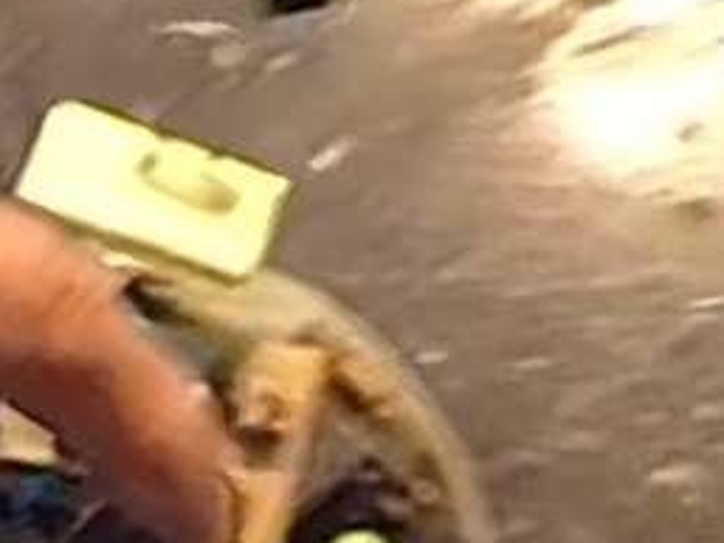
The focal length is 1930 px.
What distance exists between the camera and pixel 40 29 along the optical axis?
435 millimetres

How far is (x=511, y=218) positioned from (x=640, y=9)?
0.058 metres

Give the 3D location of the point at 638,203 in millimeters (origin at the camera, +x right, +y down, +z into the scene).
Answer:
(58, -14, 406)

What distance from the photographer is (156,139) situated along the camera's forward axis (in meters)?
0.351

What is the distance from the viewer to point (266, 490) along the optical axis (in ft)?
1.178

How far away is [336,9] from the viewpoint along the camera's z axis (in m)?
0.428

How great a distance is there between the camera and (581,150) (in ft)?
1.352

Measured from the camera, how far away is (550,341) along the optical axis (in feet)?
1.304

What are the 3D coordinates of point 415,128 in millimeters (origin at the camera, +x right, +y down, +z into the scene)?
(11, -31, 416)

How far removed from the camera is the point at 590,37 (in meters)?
0.423

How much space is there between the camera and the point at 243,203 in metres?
0.352

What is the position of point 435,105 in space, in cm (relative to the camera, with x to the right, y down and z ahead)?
(1.6, -3.6, 41.8)

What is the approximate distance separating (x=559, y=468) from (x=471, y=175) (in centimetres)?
6.6

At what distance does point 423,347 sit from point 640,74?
7.8 centimetres

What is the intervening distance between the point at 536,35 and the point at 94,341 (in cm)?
22.5

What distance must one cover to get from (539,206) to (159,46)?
0.091 m

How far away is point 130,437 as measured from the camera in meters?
0.225
